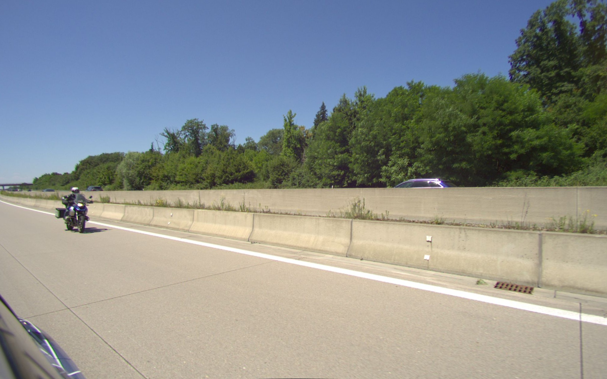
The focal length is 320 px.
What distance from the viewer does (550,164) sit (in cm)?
2639

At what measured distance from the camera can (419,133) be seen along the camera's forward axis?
2877 cm

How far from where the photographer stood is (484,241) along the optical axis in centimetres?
552

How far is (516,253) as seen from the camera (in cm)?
520

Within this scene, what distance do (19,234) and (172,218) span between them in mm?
5176

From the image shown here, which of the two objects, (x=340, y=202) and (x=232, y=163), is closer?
(x=340, y=202)

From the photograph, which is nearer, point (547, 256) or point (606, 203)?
point (547, 256)

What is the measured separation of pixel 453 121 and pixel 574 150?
1018 cm

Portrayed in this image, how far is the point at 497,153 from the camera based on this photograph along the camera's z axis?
27.4 meters

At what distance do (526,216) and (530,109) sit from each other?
25.6 metres

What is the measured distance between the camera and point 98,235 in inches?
435

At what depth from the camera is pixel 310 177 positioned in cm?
4056

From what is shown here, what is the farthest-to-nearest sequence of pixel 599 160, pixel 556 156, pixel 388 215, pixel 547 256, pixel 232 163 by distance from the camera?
pixel 232 163 > pixel 599 160 > pixel 556 156 > pixel 388 215 > pixel 547 256

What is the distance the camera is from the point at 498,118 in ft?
85.9

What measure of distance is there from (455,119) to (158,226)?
80.6ft

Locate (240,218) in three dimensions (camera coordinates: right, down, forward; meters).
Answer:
(-1.84, 0.93, 10.01)

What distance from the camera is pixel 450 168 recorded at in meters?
29.7

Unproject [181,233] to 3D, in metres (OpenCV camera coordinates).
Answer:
(-4.40, 1.64, 11.87)

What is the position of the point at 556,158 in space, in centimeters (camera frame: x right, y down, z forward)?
(2117, -243, 2591)

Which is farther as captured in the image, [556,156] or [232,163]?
[232,163]

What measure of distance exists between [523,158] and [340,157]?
16.7 metres

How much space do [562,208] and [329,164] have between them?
95.3ft

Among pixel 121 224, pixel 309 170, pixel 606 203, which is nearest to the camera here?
pixel 606 203
